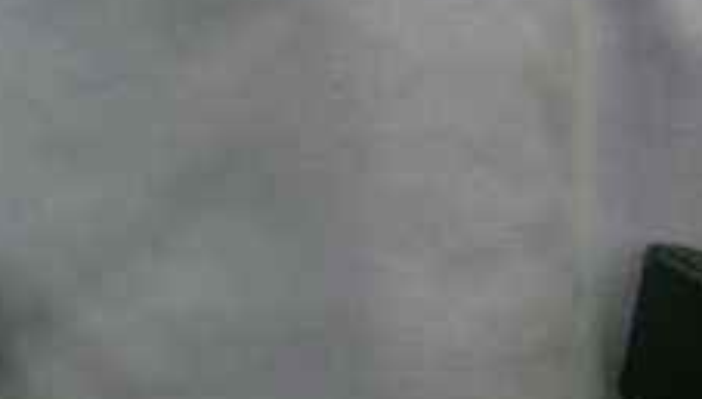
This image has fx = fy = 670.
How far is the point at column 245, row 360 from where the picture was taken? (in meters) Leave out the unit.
0.082
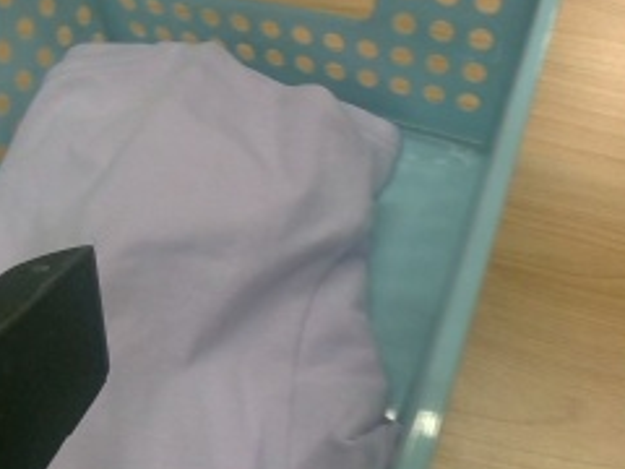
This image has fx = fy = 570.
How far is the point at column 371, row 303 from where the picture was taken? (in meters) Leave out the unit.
0.215
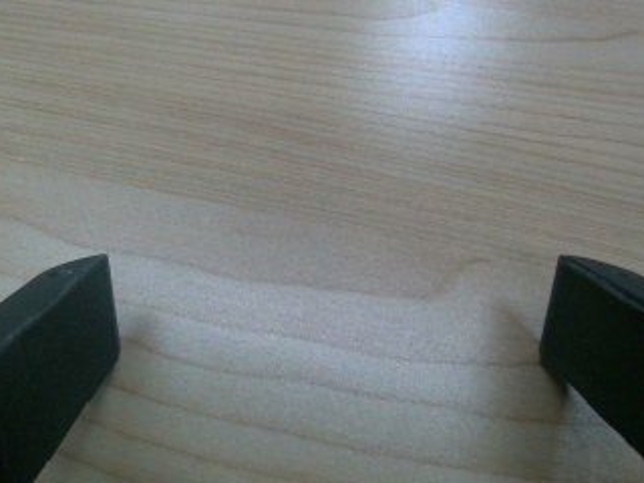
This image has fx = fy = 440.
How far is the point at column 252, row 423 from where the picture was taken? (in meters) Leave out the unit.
0.088
